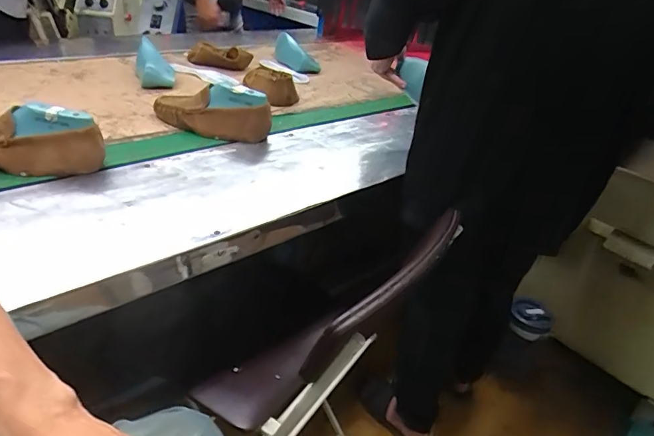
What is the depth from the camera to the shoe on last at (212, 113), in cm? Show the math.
Opposite edges: (153, 102), (272, 121)
Physical size across the view ≈ 26.9 cm
Apparent size = √((272 - 153)² + (121 - 102)²) = 121 px
Focal length ≈ 450 px
Depth = focal length · physical size / apparent size = 450 · 26.9 / 121 = 100.0 cm
